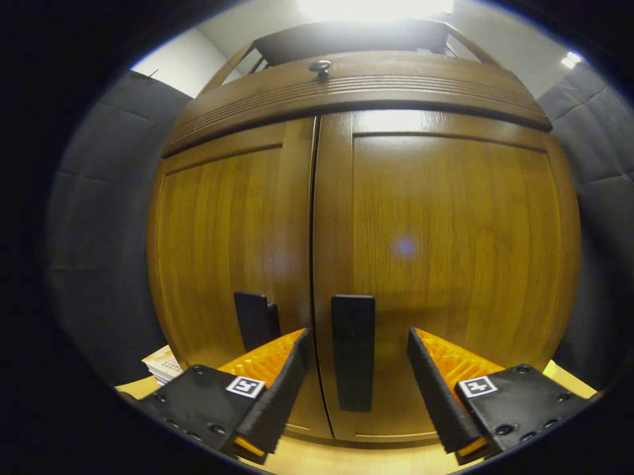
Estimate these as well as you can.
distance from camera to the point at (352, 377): 14 cm
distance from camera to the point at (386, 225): 16 cm
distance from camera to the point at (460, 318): 13 cm
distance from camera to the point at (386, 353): 15 cm
